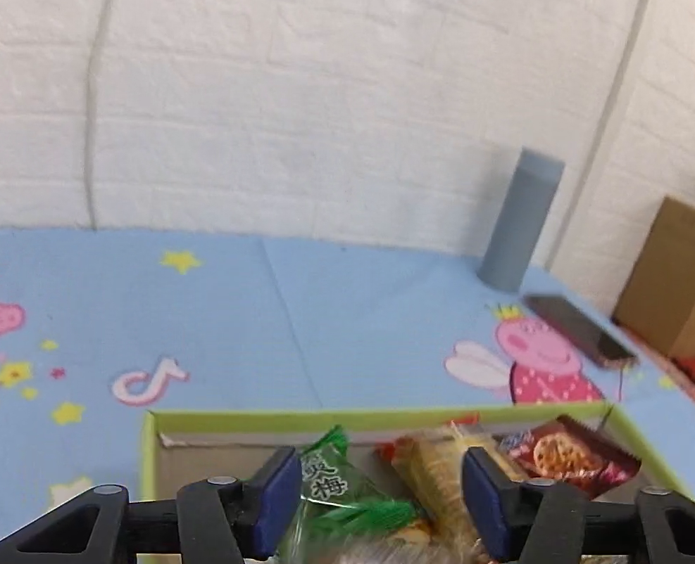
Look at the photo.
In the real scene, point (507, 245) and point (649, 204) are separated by 37.2 cm, point to point.
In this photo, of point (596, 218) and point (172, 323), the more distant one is point (596, 218).
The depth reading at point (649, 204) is 80.5 cm.
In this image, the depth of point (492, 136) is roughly 66.1 cm.
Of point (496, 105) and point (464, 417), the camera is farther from point (496, 105).
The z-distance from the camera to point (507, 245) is 64.4 cm.
